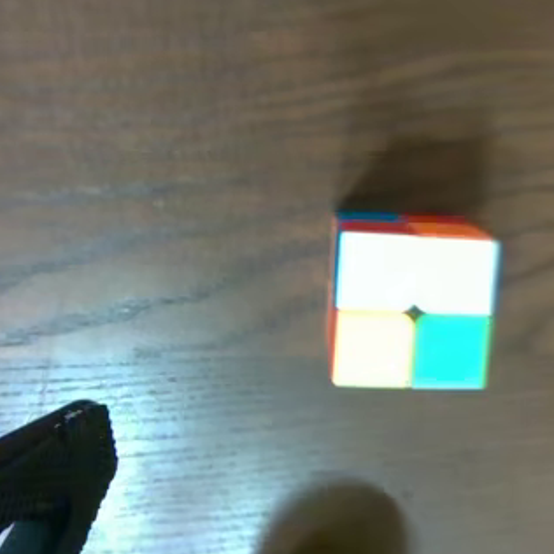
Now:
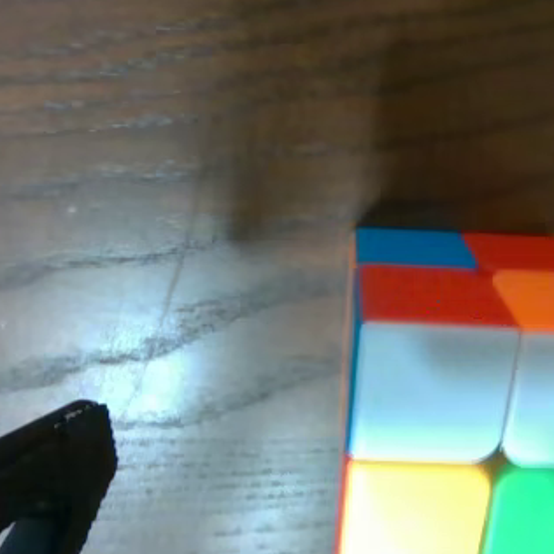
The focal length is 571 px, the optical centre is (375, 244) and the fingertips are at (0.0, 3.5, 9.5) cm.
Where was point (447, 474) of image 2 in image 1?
[390, 317]
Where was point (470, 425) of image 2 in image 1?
[401, 289]
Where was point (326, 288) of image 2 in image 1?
[311, 251]
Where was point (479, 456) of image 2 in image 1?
[405, 308]
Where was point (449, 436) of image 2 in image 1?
[390, 295]
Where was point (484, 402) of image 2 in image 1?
[406, 276]
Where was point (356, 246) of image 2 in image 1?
[332, 218]
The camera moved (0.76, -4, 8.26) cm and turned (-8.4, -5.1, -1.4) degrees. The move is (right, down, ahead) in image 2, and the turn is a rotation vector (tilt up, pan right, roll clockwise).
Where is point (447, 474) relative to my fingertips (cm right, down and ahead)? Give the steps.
In image 1: (390, 317)
Lens distortion: small
Corrected for the turn = (390, 317) rotated by (8.4, 5.1, 1.4) degrees = (440, 234)
Parallax in y = 234 - 474 = -240 px
Pixels from centre = 234 - 244 = -10 px
Depth = (focal length · move down - pixels from centre · move ahead) / parallax = (571 · (-4) - (-10) · 8.26) / (-240) = (-2284 - (-82.6)) / (-240) = -2201.4 / (-240) = 9.2 cm
Right of the camera = (x - centre x) · depth / focal length = (447 - 375) · 9.2 / 571 = 1.2 cm
Down from the camera = (y - centre y) · depth / focal length = (474 - 244) · 9.2 / 571 = 3.7 cm
From the fingertips = (right, down, depth) - fingertips = (1.2, 3.7, 9.2) - (0.0, 3.5, 9.5) = (1.2, 0.2, -0.3) cm
If I closed now, would that point be between the fingertips? yes
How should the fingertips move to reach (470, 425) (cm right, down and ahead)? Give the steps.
In image 1: (401, 289)
Lens distortion: small
Corrected for the turn = (401, 289) rotated by (8.4, 5.1, 1.4) degrees = (452, 206)
Parallax in y = 206 - 425 = -219 px
Pixels from centre = 206 - 244 = -38 px
Depth = (focal length · move down - pixels from centre · move ahead) / parallax = (571 · (-4) - (-38) · 8.26) / (-219) = (-2284 - (-313.88)) / (-219) = -1970.12 / (-219) = 9.0 cm
Right of the camera = (x - centre x) · depth / focal length = (470 - 375) · 9.0 / 571 = 1.5 cm
Down from the camera = (y - centre y) · depth / focal length = (425 - 244) · 9.0 / 571 = 2.9 cm
From the fingertips = (right, down, depth) - fingertips = (1.5, 2.9, 9.0) - (0.0, 3.5, 9.5) = (1.5, -0.6, -0.5) cm
If I closed now, would that point be between the fingertips? yes
